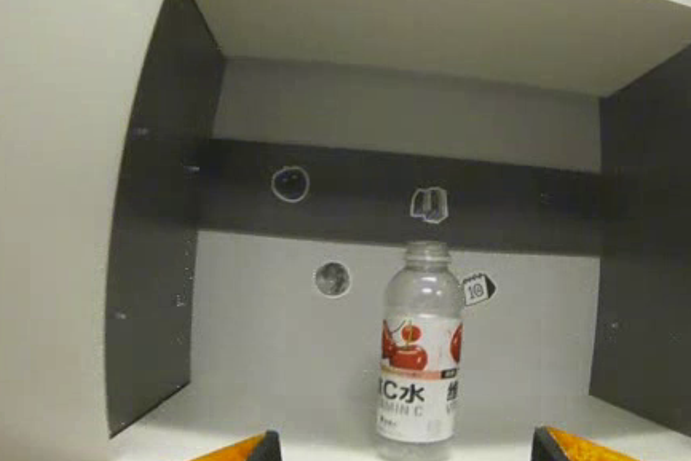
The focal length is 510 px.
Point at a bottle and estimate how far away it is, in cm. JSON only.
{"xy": [423, 294], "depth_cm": 35.7}
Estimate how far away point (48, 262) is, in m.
0.192
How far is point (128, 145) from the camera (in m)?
0.287
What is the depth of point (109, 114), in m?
0.247
